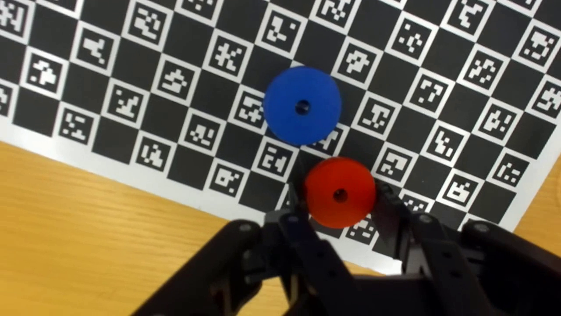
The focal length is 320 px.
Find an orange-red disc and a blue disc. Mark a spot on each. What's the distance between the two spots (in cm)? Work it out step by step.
Orange-red disc: at (340, 192), depth ~ 16.9 cm
Blue disc: at (302, 116), depth ~ 15.4 cm
Difference in the image plane ~ 4.4 cm
Depth difference = 16.9 - 15.4 = 1.5 cm
Total distance = sqrt(difference in the image plane**2 + depth difference**2) = sqrt(4.4**2 + 1.5**2) = 4.6 cm
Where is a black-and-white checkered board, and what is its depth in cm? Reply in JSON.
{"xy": [131, 102], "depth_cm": 16.2}
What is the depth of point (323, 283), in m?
0.084
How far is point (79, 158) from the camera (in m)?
0.168
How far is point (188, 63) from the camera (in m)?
0.157
